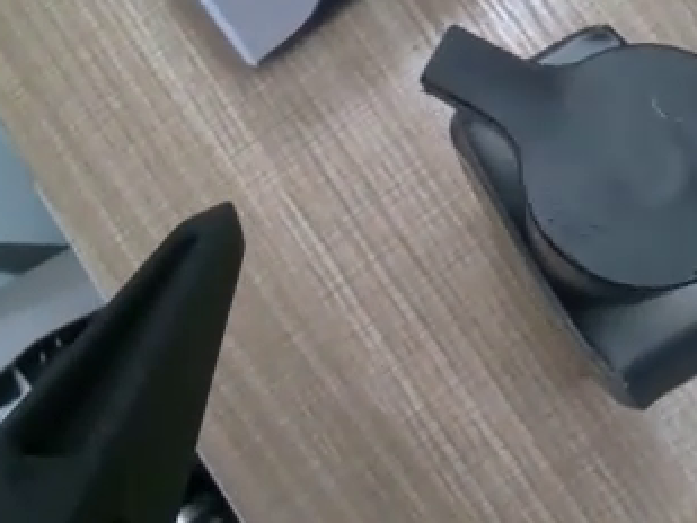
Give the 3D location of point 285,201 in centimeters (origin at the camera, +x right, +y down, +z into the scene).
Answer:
(-1.8, -1.9, 23.3)

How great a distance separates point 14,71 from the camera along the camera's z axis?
26.1 centimetres

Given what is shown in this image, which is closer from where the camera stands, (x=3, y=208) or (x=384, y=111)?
(x=384, y=111)

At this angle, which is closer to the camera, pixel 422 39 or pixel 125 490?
pixel 125 490

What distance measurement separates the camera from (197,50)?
0.807ft

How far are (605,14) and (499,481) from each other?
0.471 ft

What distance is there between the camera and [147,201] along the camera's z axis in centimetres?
24.4

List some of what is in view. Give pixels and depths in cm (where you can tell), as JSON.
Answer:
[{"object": "bench", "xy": [425, 449], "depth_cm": 21.5}, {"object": "capped bottle", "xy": [639, 176]}]

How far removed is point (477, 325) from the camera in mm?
215

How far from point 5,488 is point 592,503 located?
0.553 ft

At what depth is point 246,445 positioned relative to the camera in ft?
0.750

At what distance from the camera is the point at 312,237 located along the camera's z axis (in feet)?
0.754

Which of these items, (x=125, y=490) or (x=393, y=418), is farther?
(x=393, y=418)

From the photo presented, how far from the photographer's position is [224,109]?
242mm

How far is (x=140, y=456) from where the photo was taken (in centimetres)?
8.8

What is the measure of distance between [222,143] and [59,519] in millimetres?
180

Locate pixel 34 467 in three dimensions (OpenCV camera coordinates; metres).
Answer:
(-0.030, 0.020, 0.078)

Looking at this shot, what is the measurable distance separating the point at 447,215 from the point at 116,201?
10.5 centimetres
